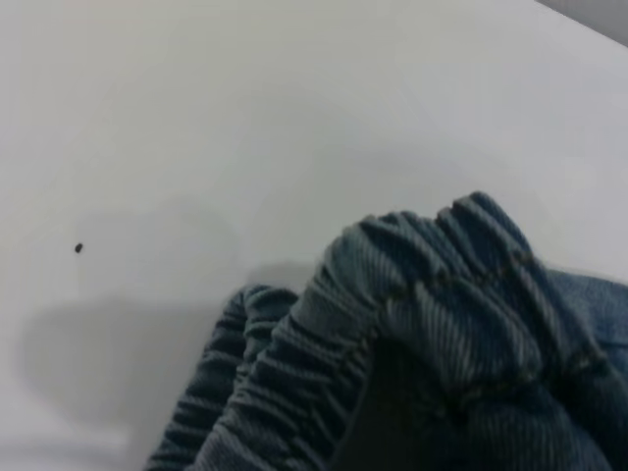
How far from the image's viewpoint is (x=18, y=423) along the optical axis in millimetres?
141

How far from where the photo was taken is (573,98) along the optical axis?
0.249 metres

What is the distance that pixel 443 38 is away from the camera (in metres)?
0.238

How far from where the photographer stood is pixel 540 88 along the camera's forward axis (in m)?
0.244

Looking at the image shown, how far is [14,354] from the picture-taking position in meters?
0.146

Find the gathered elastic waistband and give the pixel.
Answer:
(431, 294)

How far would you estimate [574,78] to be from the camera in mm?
253

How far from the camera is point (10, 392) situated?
143 mm

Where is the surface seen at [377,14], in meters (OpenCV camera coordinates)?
(0.022, -0.088, 0.232)

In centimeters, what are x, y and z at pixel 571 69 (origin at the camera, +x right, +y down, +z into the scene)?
(10.5, -7.3, 25.5)

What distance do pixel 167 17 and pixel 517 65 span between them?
0.138m

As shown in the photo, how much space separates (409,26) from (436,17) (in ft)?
0.047

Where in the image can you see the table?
(245,119)

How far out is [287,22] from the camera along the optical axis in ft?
0.712

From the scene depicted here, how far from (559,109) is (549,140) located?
19mm
